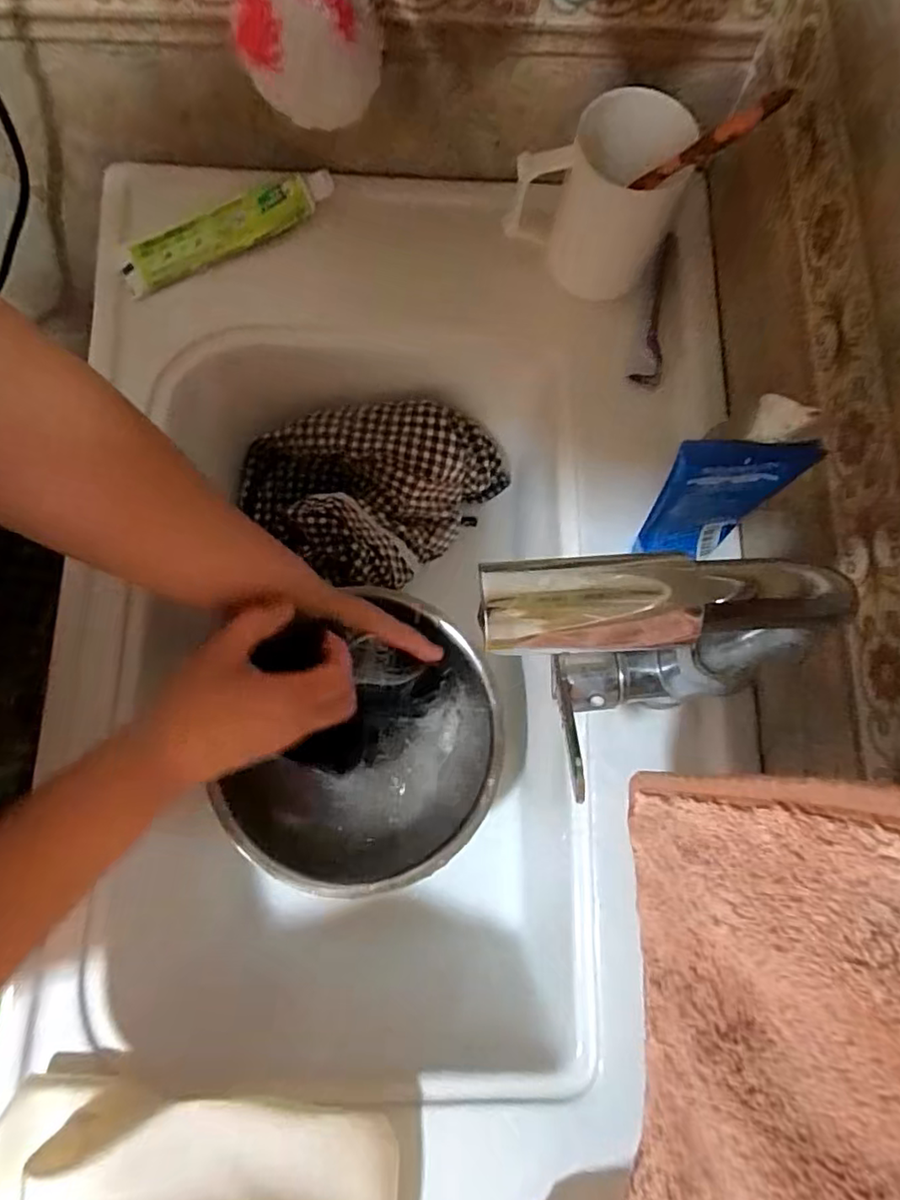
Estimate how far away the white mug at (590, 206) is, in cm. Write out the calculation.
Opposite edges: (669, 95), (555, 284)
Real size ~ 15.1 cm
Size in pixels = sqrt((669 - 555)**2 + (284 - 95)**2) = 221 px
Focal length ~ 600 px
Depth = focal length * real size / size in pixels = 600 * 15.1 / 221 = 41.0 cm
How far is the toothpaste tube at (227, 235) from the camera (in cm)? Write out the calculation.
Opposite edges: (124, 280), (332, 180)
Real size ~ 17.4 cm
Size in pixels = sqrt((332 - 124)**2 + (280 - 180)**2) = 231 px
Depth = focal length * real size / size in pixels = 600 * 17.4 / 231 = 45.2 cm
